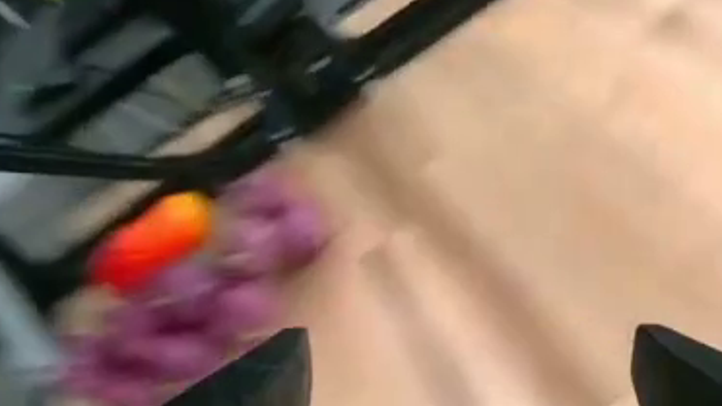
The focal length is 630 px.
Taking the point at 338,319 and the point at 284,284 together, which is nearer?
the point at 338,319

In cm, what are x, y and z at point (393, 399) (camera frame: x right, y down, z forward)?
(2.2, 13.1, 41.2)

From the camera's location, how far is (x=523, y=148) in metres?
0.511

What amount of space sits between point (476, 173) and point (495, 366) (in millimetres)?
183

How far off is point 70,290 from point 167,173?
0.178 meters

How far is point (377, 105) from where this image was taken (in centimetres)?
66.5

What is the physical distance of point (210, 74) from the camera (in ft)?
3.090

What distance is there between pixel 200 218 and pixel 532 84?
340 millimetres

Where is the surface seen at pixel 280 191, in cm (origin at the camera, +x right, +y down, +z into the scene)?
(-6.8, -1.0, 55.5)

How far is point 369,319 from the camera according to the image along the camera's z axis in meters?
0.471

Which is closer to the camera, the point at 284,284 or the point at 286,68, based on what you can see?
the point at 284,284

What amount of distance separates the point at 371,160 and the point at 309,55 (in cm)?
14.4

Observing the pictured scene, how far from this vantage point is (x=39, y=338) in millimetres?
651

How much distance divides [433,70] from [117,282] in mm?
371

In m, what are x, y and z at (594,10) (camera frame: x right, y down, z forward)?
(0.222, -0.182, 0.587)

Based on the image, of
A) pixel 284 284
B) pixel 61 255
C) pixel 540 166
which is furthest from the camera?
pixel 61 255

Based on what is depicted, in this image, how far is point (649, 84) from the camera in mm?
486

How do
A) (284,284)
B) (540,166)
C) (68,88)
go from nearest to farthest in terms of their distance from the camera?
(540,166) → (284,284) → (68,88)

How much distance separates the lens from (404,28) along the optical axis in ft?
2.363

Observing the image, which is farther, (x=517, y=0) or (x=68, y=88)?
(x=68, y=88)

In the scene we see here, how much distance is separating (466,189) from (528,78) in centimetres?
13.3

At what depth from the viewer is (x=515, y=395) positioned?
369 mm

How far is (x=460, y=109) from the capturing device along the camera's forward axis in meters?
0.589
